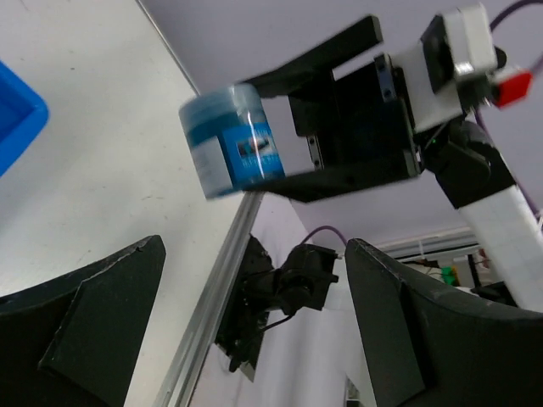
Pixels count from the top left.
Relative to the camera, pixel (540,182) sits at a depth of 62.8 centimeters.
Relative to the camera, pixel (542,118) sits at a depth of 54.6 centimeters.
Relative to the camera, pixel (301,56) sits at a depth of 25.0 centimeters.
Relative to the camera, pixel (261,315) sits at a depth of 53.1 centimeters.
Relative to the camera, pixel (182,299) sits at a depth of 42.2 centimeters.
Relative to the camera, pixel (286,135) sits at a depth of 66.2 centimeters.
